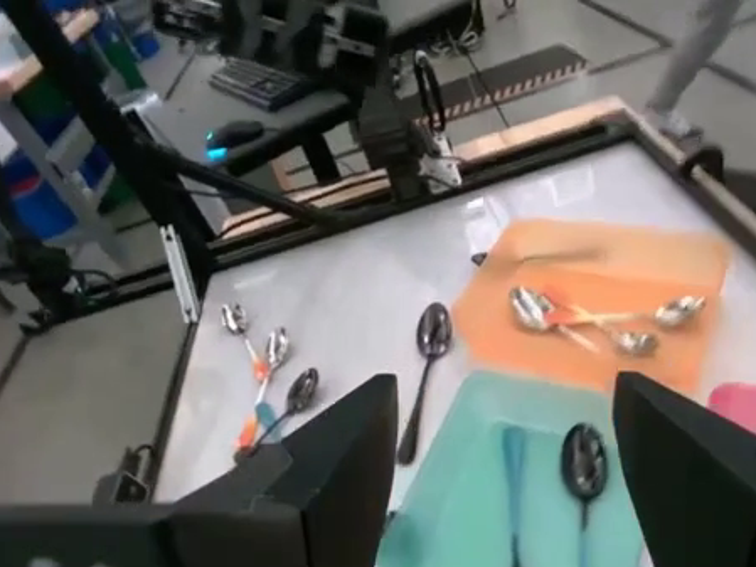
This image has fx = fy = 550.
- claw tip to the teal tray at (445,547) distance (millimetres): 411
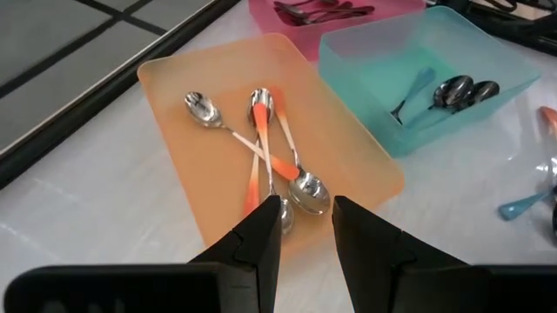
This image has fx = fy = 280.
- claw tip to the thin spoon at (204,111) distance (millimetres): 260
